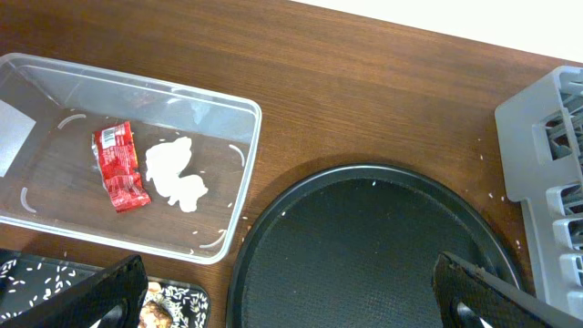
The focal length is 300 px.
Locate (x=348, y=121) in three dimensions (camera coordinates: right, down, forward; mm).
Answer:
(87, -66, 459)

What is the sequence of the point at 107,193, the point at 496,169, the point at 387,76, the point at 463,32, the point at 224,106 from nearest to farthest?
the point at 224,106
the point at 107,193
the point at 496,169
the point at 387,76
the point at 463,32

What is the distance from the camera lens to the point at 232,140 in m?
0.43

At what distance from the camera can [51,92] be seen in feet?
1.30

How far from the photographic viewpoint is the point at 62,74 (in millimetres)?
357

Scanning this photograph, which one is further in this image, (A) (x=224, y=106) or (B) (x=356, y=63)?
(B) (x=356, y=63)

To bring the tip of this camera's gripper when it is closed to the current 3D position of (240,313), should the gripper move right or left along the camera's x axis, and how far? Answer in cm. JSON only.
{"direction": "left", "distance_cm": 5.9}

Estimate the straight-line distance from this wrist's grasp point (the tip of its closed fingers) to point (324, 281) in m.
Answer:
0.30

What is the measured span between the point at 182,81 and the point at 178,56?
52 mm

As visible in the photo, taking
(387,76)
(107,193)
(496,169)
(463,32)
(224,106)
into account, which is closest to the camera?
(224,106)

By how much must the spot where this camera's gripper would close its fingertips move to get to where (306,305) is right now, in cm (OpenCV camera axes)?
(1.8, 13.6, 26.0)

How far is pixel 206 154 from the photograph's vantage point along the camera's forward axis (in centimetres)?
41.9

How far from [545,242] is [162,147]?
19.35 inches

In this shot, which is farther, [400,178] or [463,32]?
[463,32]

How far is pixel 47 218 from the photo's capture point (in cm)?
37.3

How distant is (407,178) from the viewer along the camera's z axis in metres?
0.41

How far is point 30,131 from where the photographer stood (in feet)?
1.28

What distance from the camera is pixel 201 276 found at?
361 millimetres

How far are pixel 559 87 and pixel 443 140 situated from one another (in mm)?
152

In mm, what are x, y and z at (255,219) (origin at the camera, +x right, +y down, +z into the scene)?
(-49, 72, 392)

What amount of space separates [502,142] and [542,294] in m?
0.22

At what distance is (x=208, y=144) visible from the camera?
425 millimetres

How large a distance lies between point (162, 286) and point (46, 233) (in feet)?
0.54

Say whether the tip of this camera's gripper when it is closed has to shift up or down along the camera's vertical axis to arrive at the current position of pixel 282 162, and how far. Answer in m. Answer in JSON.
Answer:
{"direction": "up", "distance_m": 0.037}

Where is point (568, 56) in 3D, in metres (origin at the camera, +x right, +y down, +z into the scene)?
(0.507, -0.197, 0.537)

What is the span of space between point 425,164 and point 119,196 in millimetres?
425

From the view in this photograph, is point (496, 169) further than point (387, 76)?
No
